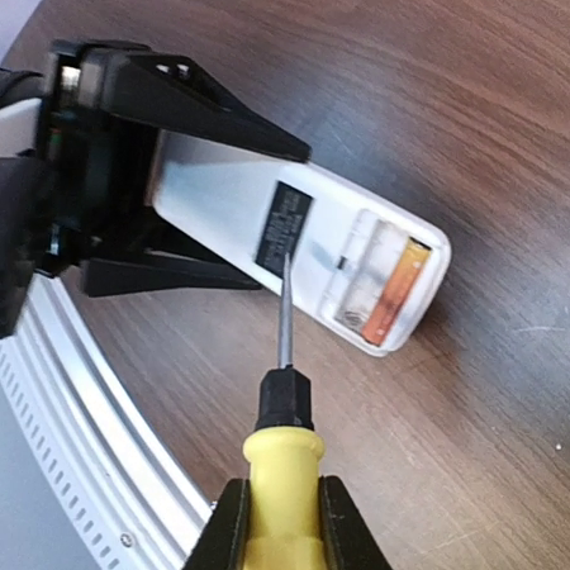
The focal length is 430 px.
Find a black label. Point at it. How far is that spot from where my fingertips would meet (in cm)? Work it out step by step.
Where the fingertips would meet: pixel (284, 497), depth ≈ 9.2 cm
Black label: pixel (289, 209), depth ≈ 16.0 cm
Forward = object depth − fingertip depth = 16.0 − 9.2 = 6.8 cm
Right of the fingertips ≈ 0.3 cm
Down from the fingertips ≈ -7.6 cm
Distance = √(forward² + right² + down²) = √(6.8² + 0.3² + (-7.6)²) = 10.2 cm
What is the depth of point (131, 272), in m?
0.17
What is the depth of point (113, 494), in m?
0.25
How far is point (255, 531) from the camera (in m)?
0.07
